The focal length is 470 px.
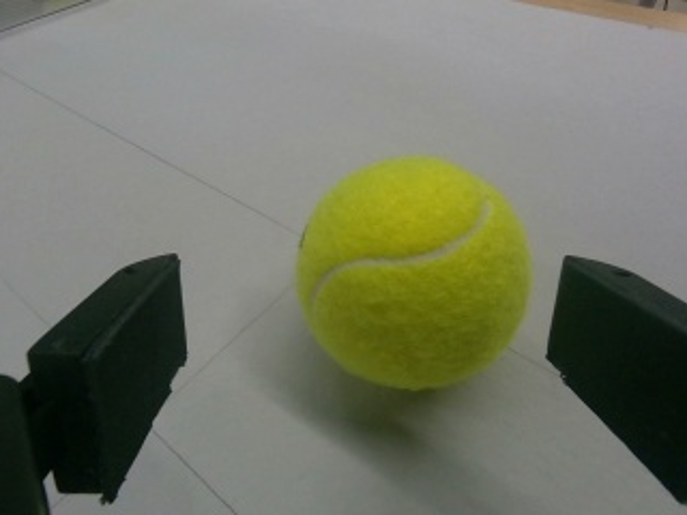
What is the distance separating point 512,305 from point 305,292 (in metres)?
0.053

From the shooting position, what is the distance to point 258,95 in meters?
0.283

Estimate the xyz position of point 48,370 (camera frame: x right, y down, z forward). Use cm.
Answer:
(-4.0, 1.5, 6.1)

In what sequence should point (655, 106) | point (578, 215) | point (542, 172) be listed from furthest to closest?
point (655, 106) > point (542, 172) > point (578, 215)

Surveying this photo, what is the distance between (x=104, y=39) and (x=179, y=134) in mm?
165

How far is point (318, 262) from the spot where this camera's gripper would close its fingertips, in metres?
0.014

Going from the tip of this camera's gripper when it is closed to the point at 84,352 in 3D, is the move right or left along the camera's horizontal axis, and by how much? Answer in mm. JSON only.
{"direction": "left", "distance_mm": 39}

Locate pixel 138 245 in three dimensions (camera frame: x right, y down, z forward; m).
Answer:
(-0.089, -0.005, 0.198)

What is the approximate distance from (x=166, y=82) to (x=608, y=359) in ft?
0.983

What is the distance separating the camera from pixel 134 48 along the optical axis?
336 mm

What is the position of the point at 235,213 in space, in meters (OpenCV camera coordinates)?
(-0.049, -0.020, 0.210)

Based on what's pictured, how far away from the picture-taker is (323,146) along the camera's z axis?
24.4cm

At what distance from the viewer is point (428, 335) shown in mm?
112

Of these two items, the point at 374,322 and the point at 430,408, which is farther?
the point at 430,408

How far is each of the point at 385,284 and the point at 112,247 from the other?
0.141 metres

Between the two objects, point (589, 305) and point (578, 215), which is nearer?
point (589, 305)

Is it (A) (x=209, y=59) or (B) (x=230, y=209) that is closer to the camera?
(B) (x=230, y=209)

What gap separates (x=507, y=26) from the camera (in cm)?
33.8

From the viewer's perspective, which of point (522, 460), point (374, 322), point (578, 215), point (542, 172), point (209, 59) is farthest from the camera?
point (209, 59)

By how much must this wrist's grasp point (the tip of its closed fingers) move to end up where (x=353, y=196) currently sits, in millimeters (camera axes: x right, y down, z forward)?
(-1, -22, 9)

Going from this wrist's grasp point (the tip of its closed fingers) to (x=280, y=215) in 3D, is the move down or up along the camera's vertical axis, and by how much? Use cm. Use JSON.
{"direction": "up", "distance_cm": 2.5}

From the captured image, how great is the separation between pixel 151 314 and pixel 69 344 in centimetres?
1.7

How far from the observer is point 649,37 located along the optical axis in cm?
32.0

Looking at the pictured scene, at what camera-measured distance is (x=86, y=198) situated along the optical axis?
8.71 inches

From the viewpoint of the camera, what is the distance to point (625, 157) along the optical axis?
23.2 centimetres

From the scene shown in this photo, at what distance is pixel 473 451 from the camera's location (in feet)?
0.452

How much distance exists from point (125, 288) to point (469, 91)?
0.823 feet
